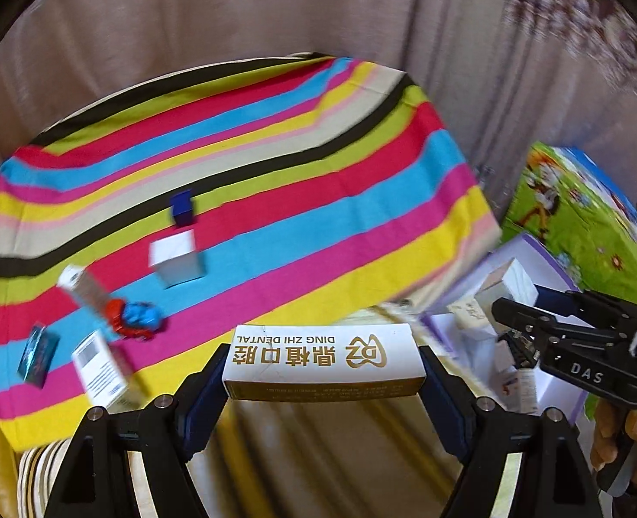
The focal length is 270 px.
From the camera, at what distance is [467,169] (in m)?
0.368

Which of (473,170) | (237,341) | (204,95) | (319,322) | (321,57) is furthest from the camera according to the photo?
(473,170)

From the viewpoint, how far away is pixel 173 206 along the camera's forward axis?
0.300 meters

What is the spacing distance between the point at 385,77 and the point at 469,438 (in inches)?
22.71

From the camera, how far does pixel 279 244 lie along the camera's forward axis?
11.85 inches

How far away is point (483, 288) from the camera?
0.171 meters

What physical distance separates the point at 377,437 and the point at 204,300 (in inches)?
7.97

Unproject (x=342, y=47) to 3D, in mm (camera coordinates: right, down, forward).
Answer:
(58, -545, 526)

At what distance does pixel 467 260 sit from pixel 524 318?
0.615 feet

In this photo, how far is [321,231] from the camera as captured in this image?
0.319 m

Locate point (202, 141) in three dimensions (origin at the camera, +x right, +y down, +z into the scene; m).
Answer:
(-0.231, -0.237, 0.465)

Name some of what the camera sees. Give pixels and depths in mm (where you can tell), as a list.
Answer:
- white cube [177, 259]: 234 mm
- dark blue block [182, 207]: 299 mm
- striped cloth [307, 201]: 353 mm
- teal box [36, 357]
- tall white box [84, 288]
- barcode box [99, 368]

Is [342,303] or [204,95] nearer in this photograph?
[342,303]

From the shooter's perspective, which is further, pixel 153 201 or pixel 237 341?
pixel 153 201

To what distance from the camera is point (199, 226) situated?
0.312 m

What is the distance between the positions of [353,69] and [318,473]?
699mm

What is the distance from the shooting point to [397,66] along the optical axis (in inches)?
19.90

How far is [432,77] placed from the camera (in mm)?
549
